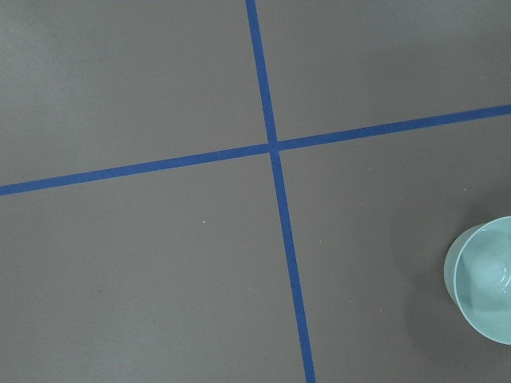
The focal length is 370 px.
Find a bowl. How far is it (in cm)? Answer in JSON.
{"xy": [486, 279], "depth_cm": 38.9}
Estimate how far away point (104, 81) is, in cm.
39.8
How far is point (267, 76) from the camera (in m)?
0.395
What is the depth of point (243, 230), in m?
0.397
